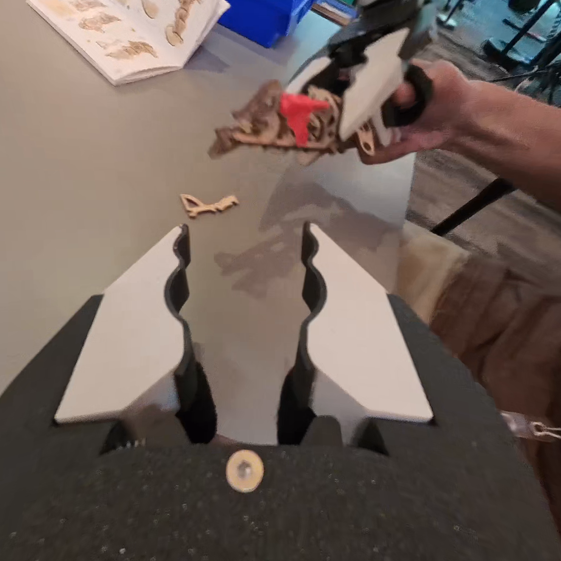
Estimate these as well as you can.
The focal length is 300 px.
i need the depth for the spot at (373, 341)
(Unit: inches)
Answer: approx. 3.2 inches
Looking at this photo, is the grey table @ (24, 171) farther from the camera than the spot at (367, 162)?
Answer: no
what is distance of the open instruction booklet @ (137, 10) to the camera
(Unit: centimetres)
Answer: approx. 33.1 centimetres
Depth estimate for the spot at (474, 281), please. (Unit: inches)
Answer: approx. 13.6 inches
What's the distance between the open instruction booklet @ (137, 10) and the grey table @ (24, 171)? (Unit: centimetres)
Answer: approx. 27.3 centimetres
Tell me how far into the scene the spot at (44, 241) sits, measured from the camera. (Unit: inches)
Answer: approx. 7.8 inches
